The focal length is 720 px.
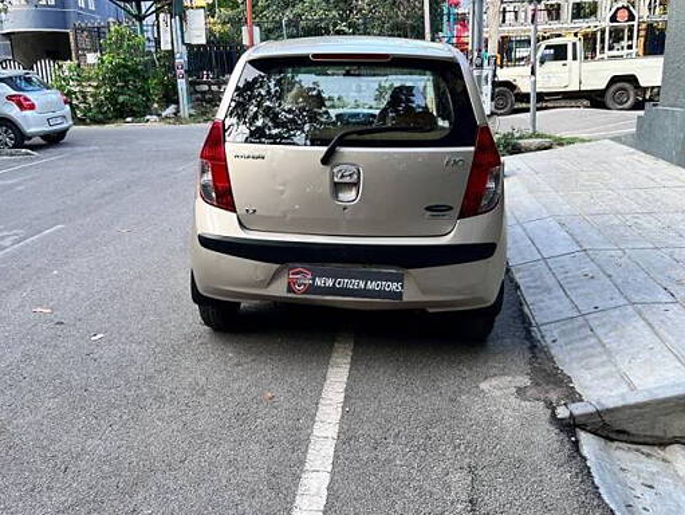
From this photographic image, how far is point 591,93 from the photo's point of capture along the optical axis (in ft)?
72.4

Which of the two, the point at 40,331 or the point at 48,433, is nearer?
the point at 48,433

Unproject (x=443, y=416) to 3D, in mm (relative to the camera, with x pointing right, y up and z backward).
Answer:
(490, -776, -3540)

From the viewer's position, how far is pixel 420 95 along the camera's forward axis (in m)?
3.94

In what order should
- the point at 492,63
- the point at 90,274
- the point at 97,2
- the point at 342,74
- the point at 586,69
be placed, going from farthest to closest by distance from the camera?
the point at 97,2
the point at 586,69
the point at 492,63
the point at 90,274
the point at 342,74

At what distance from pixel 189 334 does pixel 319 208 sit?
4.58 ft

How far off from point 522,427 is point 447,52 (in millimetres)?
2066

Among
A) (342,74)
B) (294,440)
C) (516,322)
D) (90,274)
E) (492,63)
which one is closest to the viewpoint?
(294,440)

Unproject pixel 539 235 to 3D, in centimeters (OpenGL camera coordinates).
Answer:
(183, 21, -672)

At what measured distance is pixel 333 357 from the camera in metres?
4.24

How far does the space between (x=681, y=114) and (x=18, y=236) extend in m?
8.34

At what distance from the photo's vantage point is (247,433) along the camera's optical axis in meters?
3.35

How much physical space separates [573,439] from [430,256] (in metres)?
1.11

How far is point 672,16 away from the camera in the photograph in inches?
414

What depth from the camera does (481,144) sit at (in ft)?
12.6

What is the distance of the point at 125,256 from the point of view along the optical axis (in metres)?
6.52

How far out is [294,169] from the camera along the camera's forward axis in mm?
3777

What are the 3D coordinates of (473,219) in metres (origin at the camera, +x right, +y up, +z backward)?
(0.70, 0.20, -3.85)

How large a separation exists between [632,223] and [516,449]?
4.26m

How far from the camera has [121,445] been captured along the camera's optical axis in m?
3.22

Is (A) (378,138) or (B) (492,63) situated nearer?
(A) (378,138)

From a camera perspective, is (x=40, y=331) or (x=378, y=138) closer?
(x=378, y=138)

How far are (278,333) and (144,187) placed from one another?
6.61 m
